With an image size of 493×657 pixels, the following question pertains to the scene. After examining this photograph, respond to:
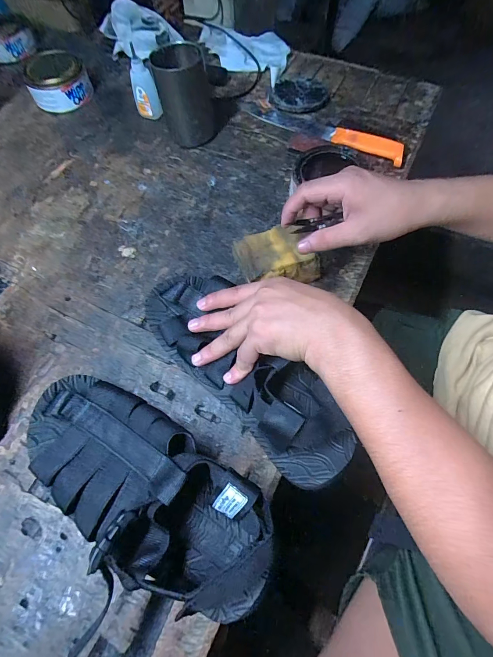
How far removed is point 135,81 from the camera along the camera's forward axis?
49.0cm

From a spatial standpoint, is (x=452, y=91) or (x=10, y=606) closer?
(x=10, y=606)

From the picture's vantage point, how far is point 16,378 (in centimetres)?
36.8

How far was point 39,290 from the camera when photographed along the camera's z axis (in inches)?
16.31

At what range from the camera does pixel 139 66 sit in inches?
18.65

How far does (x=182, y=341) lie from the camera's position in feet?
1.14

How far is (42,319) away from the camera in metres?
0.40

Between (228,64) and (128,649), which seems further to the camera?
(228,64)

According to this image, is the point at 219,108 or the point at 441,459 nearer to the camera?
the point at 441,459

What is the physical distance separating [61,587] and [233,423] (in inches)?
8.17

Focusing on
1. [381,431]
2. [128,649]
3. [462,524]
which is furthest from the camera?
[128,649]

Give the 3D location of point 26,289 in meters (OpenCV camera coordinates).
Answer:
(-0.281, -0.050, 0.416)

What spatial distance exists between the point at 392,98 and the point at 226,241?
40.5 centimetres

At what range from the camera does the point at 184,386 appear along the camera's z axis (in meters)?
0.37

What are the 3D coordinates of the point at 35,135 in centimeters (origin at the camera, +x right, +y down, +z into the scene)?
(-33.9, -31.1, 52.4)

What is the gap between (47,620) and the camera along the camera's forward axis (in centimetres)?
28.1

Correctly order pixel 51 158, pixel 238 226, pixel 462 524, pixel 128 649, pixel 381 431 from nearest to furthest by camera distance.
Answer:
1. pixel 462 524
2. pixel 381 431
3. pixel 128 649
4. pixel 238 226
5. pixel 51 158

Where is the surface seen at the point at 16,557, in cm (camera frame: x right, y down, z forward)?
(-21.3, 21.2, 30.1)

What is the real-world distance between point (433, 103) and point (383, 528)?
659mm

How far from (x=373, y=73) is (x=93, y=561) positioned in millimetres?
794

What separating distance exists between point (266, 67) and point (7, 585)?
31.53 inches

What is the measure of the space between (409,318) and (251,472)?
30.4cm

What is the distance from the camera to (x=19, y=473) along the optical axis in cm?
32.9
